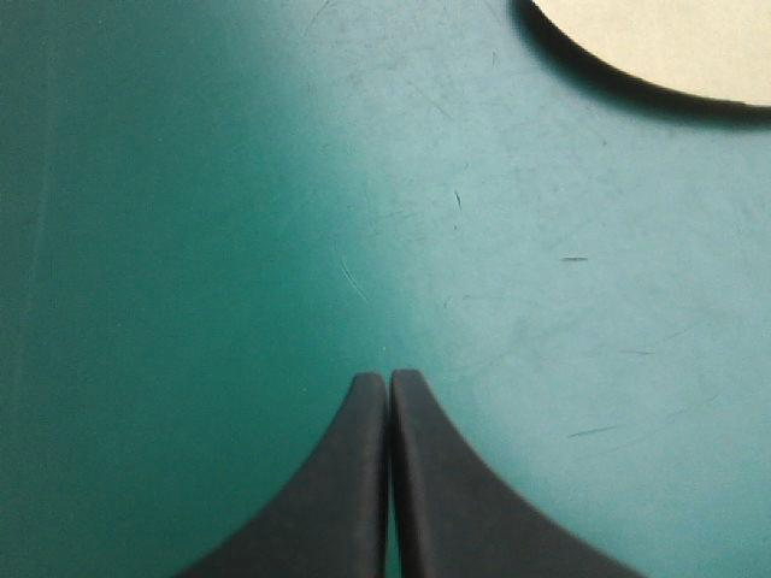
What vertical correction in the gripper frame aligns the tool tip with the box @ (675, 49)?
Up by 0.065 m

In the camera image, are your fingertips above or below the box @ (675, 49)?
Below

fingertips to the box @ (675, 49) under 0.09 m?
No

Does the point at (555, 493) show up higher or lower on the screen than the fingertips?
Lower

